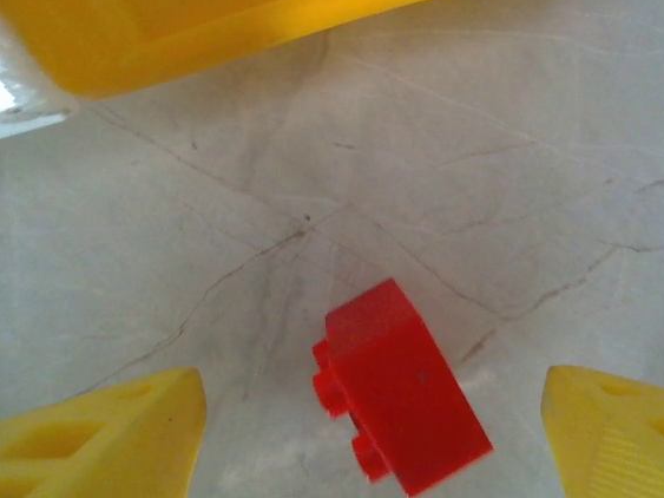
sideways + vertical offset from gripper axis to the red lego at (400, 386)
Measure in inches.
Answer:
right: 0.2 inches, up: 0.3 inches
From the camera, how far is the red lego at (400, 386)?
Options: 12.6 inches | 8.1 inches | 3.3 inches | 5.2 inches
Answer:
3.3 inches
